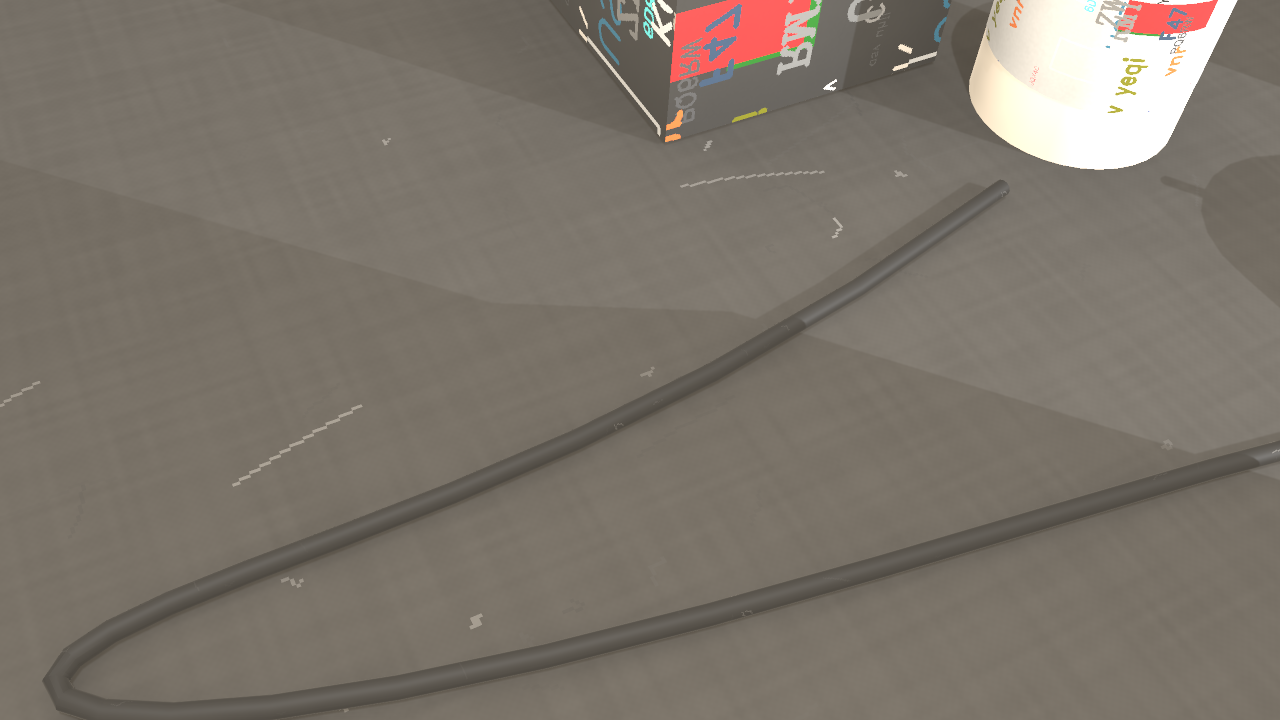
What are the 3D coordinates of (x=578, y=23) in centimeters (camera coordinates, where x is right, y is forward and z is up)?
(-1.4, 28.1, 7.7)

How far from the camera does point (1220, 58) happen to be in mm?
292

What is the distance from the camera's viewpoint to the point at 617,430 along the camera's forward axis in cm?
21.0

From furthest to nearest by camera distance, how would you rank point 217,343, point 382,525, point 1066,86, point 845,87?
point 845,87, point 1066,86, point 217,343, point 382,525

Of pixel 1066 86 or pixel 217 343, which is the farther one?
pixel 1066 86

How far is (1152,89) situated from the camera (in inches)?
9.74

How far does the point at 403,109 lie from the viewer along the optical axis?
0.264m

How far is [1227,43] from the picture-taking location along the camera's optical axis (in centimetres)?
29.6

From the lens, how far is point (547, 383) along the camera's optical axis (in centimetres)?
21.8

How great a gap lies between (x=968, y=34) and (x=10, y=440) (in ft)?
0.729

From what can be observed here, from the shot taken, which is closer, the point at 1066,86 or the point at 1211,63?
the point at 1066,86

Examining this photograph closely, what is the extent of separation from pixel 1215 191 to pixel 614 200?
12.7 cm

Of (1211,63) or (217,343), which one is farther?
(1211,63)

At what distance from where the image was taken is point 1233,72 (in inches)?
11.35

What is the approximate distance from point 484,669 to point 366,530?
31mm

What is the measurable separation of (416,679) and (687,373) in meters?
0.072

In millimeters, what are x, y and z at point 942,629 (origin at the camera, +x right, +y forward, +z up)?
(47, 190, -42)

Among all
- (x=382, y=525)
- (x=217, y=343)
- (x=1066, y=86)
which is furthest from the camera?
(x=1066, y=86)

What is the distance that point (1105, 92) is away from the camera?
248 mm

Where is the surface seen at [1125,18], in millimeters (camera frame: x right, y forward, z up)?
(93, 235, 65)

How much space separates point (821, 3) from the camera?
0.253 m

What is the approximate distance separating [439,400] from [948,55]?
0.495 feet

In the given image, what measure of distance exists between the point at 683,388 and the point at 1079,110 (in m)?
0.107
